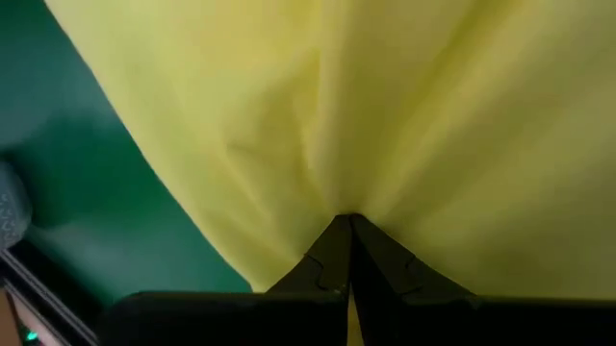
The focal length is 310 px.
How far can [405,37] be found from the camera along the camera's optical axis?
9.0 cm

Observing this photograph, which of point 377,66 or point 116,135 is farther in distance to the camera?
point 116,135

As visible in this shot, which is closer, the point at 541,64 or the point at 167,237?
the point at 541,64

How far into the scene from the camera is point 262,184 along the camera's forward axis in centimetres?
11.7

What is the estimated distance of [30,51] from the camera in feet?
0.648

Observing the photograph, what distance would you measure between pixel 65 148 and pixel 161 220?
0.313ft

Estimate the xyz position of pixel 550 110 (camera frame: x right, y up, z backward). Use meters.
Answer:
(0.063, 0.018, -0.082)

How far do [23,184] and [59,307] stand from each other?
108 millimetres

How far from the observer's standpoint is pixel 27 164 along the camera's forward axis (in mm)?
246

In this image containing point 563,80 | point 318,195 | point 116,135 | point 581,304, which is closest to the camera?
point 581,304

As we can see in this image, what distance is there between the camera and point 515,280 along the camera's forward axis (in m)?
0.097

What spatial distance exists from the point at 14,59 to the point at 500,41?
28.4 centimetres

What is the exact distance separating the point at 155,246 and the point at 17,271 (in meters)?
0.203

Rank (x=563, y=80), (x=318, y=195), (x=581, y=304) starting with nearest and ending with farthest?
(x=581, y=304)
(x=563, y=80)
(x=318, y=195)

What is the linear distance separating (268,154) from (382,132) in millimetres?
42

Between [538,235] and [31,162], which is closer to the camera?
[538,235]

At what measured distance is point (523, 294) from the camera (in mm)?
99

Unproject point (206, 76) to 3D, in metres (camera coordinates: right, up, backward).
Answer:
(-0.040, 0.038, -0.119)

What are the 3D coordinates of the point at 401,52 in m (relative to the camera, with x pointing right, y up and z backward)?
(0.027, 0.037, -0.092)

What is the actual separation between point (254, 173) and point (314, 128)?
3.0cm

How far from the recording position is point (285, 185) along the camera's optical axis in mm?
116

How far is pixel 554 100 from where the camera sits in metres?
0.081

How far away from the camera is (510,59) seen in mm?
82
